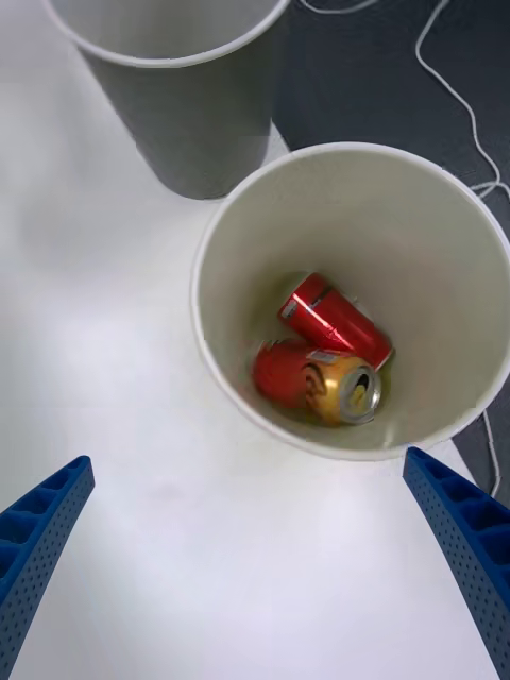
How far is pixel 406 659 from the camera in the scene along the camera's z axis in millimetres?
423

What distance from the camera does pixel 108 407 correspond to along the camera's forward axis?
1.597ft

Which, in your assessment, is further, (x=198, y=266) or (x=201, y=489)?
(x=201, y=489)

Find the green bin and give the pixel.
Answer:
(218, 351)

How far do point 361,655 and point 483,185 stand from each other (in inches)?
43.49

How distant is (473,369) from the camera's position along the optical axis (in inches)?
11.30

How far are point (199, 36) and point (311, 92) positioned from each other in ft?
2.540

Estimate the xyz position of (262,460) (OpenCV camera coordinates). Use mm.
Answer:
(14, 131, 469)

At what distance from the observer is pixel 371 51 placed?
1170 mm

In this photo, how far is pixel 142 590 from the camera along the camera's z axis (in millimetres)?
441

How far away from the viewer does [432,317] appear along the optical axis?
1.176 ft

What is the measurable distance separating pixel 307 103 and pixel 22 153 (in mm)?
819

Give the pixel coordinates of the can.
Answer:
(340, 388)

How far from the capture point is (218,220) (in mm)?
279

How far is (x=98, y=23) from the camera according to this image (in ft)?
1.252

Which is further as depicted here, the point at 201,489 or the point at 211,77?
the point at 201,489

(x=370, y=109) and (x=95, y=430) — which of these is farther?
(x=370, y=109)

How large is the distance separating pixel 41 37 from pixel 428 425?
2.430 feet

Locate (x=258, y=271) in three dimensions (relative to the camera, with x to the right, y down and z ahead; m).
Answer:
(0.007, -0.068, 0.394)
